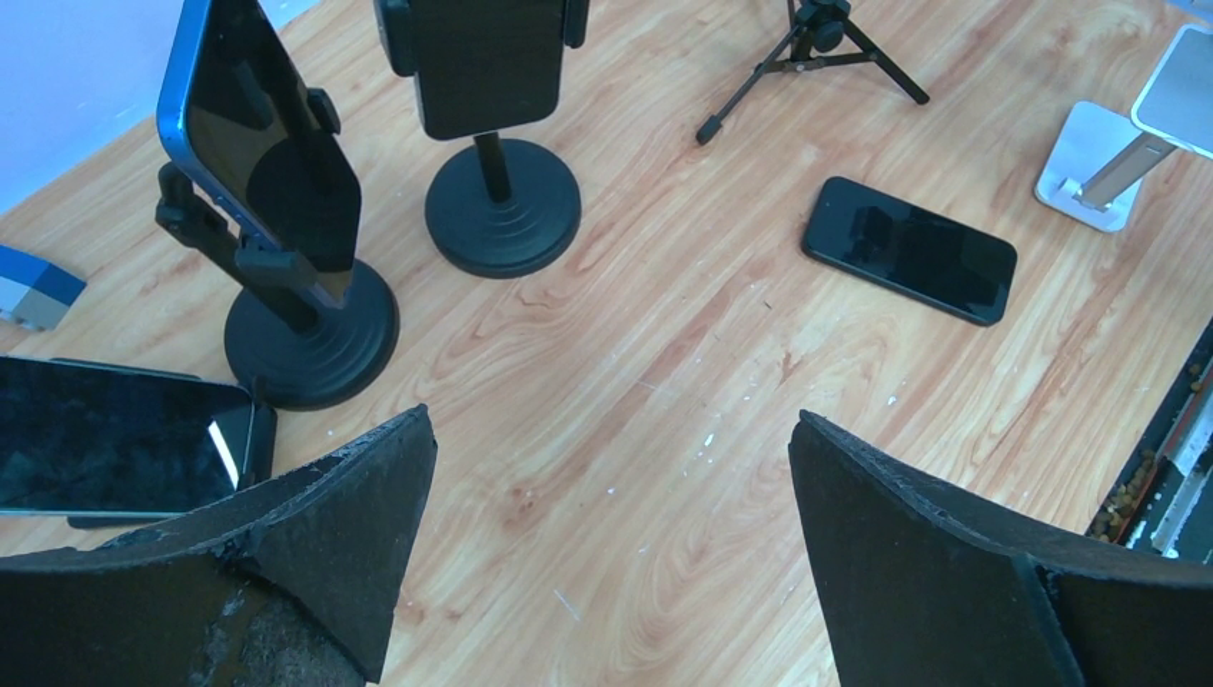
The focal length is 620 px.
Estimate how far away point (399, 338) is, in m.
0.420
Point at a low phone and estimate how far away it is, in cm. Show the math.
Position in the image: (487, 46)
Edge pixels: (415, 70), (561, 70)
Apparent span = 561 - 415 = 146 px
Physical span ≈ 6.8 cm
Depth = focal length * physical span / apparent span = 620 * 6.8 / 146 = 28.9 cm
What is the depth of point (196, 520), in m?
0.083
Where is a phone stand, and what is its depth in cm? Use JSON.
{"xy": [1156, 128], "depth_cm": 36.5}
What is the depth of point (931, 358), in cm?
42.0
